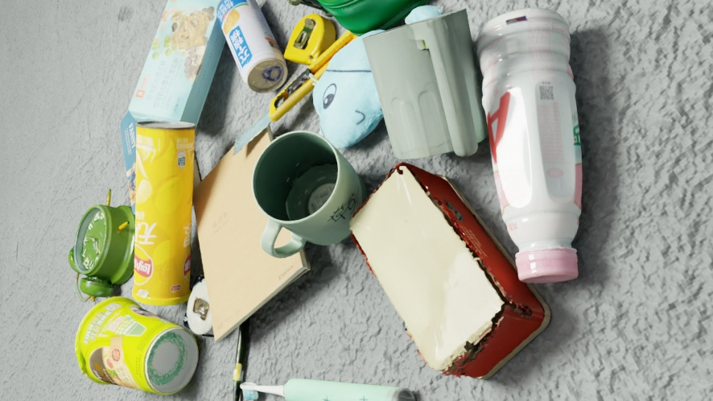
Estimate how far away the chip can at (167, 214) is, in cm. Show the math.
Edge pixels: (166, 123), (161, 305)
Real span across the line of sight ≈ 21.7 cm
Span in pixels = sqrt((166 - 161)^2 + (305 - 123)^2) = 182 px
Focal length ≈ 740 px
Distance from the camera = focal length * real span / span in pixels = 740 * 21.7 / 182 = 88.2 cm
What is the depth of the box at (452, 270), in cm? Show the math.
Edge pixels: (373, 191), (507, 362)
Real span across the line of sight ≈ 17.1 cm
Span in pixels = sqrt((507 - 373)^2 + (362 - 191)^2) = 217 px
Distance from the camera = focal length * real span / span in pixels = 740 * 17.1 / 217 = 58.3 cm
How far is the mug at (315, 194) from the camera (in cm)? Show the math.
Edge pixels: (296, 131), (296, 253)
Real span across the line of sight ≈ 11.2 cm
Span in pixels = 253 - 131 = 122 px
Distance from the camera = focal length * real span / span in pixels = 740 * 11.2 / 122 = 67.9 cm
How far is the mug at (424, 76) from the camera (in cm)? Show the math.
Edge pixels: (423, 20), (458, 156)
Real span across the line of sight ≈ 11.0 cm
Span in pixels = sqrt((458 - 423)^2 + (156 - 20)^2) = 140 px
Distance from the camera = focal length * real span / span in pixels = 740 * 11.0 / 140 = 58.1 cm
